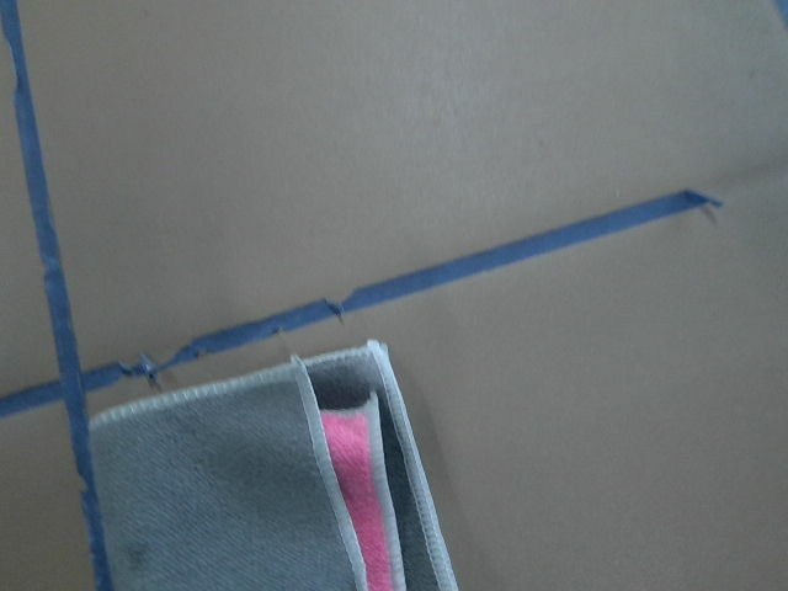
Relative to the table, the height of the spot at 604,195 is 0.0cm.
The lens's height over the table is 26.2cm.
